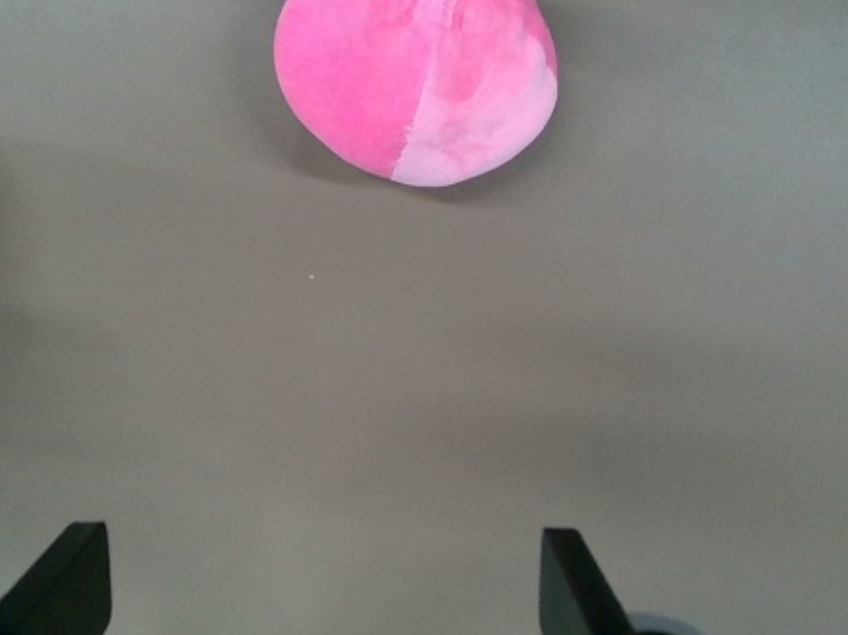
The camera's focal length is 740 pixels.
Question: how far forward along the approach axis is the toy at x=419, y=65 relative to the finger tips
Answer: 10.8 in

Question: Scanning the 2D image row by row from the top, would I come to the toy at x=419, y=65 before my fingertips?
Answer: Yes

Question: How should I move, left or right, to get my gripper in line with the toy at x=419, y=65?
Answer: Right

